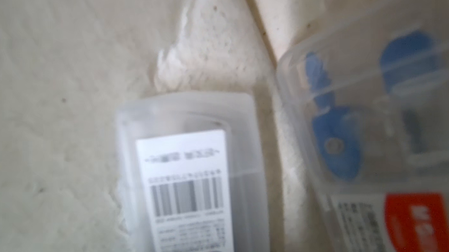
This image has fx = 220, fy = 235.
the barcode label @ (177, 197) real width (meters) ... 0.010
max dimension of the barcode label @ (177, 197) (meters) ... 0.024
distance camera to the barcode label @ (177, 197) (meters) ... 0.072
